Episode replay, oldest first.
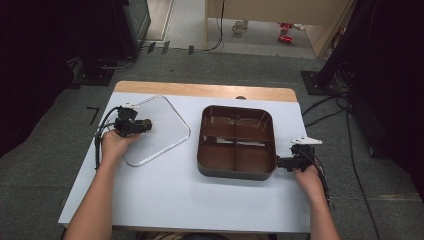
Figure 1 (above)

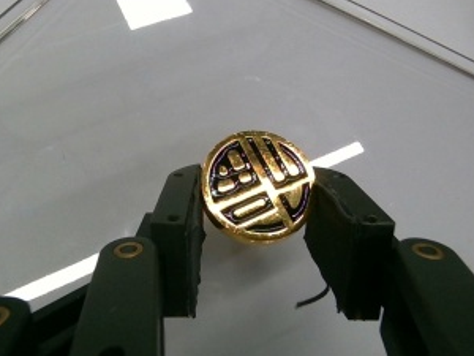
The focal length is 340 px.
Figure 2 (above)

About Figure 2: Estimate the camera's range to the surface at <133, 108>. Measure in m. 0.179
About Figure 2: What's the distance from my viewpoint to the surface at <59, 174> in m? 0.161
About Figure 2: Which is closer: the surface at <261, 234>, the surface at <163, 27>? surface at <261, 234>
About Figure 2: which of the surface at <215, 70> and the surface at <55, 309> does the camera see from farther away surface at <215, 70>
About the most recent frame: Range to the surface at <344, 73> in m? 0.206
